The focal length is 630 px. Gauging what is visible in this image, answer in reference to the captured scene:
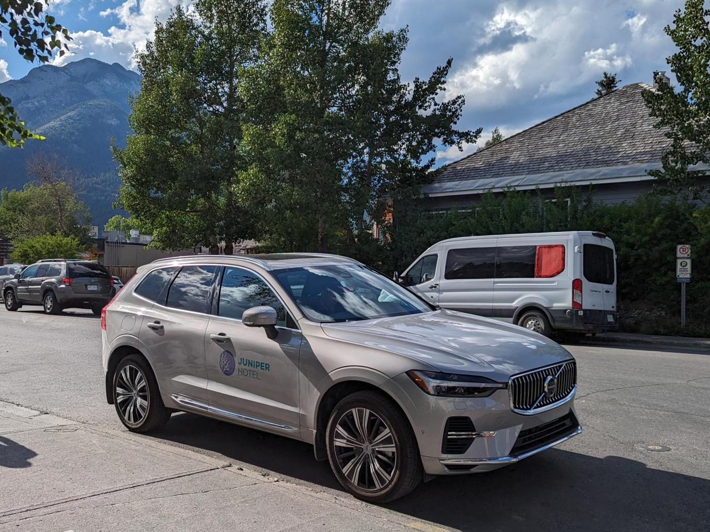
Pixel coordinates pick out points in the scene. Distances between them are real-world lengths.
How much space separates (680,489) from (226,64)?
30901 mm

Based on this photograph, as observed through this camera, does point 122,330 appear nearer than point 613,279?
Yes

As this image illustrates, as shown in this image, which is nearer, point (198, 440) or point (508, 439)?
point (508, 439)

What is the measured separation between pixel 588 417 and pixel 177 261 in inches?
172

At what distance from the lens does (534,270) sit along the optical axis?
13388 millimetres

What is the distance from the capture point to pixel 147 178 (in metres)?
31.1

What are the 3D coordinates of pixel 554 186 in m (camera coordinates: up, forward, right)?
(2.48, 19.83, 6.24)

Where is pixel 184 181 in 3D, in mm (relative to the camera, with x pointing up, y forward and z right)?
(4025, 29862, -8090)

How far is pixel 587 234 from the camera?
12976mm

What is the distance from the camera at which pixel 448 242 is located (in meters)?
14.9

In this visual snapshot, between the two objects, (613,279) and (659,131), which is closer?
(613,279)

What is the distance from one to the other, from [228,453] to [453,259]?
10.1 metres

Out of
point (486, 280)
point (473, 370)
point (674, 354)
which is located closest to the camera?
point (473, 370)

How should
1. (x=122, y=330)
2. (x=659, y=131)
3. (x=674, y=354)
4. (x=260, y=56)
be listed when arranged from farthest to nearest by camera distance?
(x=260, y=56), (x=659, y=131), (x=674, y=354), (x=122, y=330)

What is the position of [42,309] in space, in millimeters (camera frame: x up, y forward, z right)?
(-1631, 23406, -11648)

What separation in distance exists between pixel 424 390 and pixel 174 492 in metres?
1.90

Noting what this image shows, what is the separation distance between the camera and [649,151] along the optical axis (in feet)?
65.5

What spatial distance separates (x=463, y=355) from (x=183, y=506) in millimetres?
2055

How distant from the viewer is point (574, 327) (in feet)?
41.9

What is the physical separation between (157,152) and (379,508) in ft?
96.3

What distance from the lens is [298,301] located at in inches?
193

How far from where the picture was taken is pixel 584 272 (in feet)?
42.3

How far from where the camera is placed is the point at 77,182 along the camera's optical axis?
240 feet
